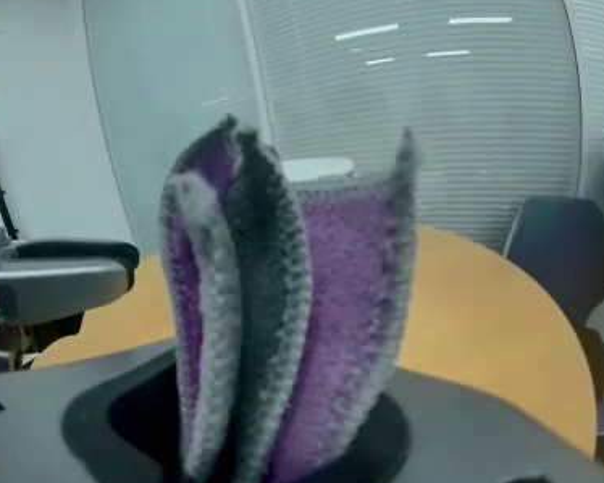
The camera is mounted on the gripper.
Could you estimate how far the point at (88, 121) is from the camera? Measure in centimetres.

The point at (88, 121) sits 92.8 cm from the camera.

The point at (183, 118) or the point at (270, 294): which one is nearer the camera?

Of the point at (270, 294) and the point at (183, 118), the one nearer the lens is the point at (270, 294).

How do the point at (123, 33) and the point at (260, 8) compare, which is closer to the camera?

Of the point at (123, 33) and the point at (260, 8), the shallower in depth is the point at (260, 8).

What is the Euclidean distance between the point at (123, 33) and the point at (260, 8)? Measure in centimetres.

The segment joining the point at (123, 33) and the point at (260, 8) has a length of 77.7 cm.

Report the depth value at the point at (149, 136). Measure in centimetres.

The point at (149, 136) sits 95.6 cm from the camera.

